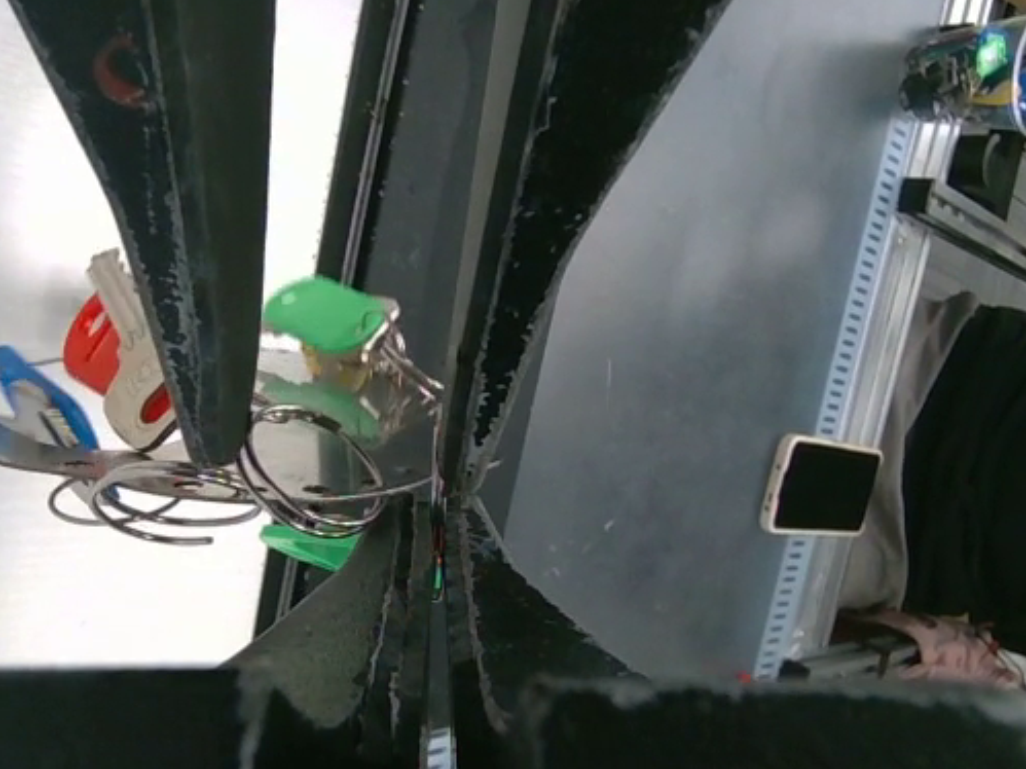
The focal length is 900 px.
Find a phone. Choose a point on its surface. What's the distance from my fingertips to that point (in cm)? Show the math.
Where the fingertips would meet: pixel (439, 513), depth ≈ 14.9 cm
Phone: pixel (821, 475), depth ≈ 72.9 cm
Ahead = object depth − fingertip depth = 72.9 − 14.9 = 58.0 cm
Right of the fingertips ≈ 30.6 cm
Down from the fingertips ≈ 4.1 cm
Straight-line distance = √(ahead² + right² + down²) = √(58.0² + 30.6² + 4.1²) = 65.7 cm
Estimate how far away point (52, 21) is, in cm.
7.3
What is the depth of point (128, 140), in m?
0.080
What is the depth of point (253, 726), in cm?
3.4
